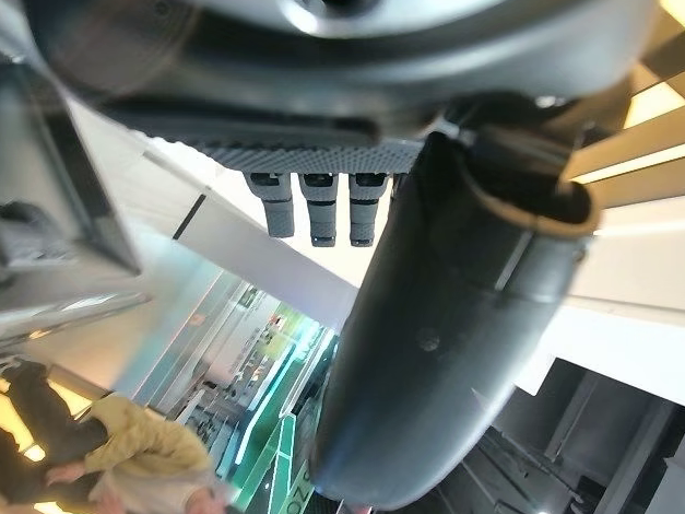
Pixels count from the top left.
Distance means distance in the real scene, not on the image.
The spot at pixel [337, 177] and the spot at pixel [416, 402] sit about 4 in from each other.
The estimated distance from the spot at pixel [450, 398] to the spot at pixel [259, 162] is 3 in.
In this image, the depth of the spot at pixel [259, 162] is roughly 4 in.
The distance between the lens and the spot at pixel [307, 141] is 3 in.
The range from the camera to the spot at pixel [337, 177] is 5 in.
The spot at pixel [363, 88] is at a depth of 2 in.
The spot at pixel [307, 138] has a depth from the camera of 3 in.
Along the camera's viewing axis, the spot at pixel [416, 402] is 3 in out.
